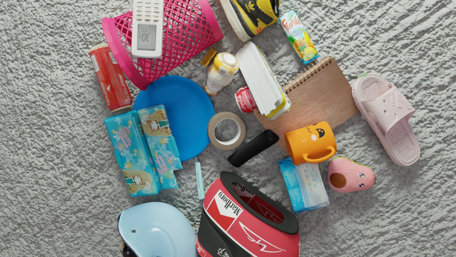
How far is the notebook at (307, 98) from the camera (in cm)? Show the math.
Opposite edges: (266, 129), (345, 77)
Actual size across the line of sight ≈ 22.0 cm
Size in pixels = sqrt((345 - 266)^2 + (129 - 77)^2) = 95 px
Focal length ≈ 330 px
Distance from the camera = focal length * actual size / size in pixels = 330 * 22.0 / 95 = 76.4 cm
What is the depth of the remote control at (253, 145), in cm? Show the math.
Opposite edges: (230, 163), (275, 133)
Actual size across the line of sight ≈ 13.3 cm
Size in pixels = sqrt((275 - 230)^2 + (163 - 133)^2) = 54 px
Distance from the camera = focal length * actual size / size in pixels = 330 * 13.3 / 54 = 81.3 cm
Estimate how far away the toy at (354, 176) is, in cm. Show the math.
Opposite edges: (327, 174), (375, 174)
Actual size across the line of sight ≈ 11.4 cm
Size in pixels = 375 - 327 = 48 px
Distance from the camera = focal length * actual size / size in pixels = 330 * 11.4 / 48 = 78.4 cm
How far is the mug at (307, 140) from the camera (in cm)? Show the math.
Opposite edges: (288, 151), (334, 137)
Actual size across the line of sight ≈ 10.8 cm
Size in pixels = sqrt((334 - 288)^2 + (151 - 137)^2) = 48 px
Distance from the camera = focal length * actual size / size in pixels = 330 * 10.8 / 48 = 74.3 cm
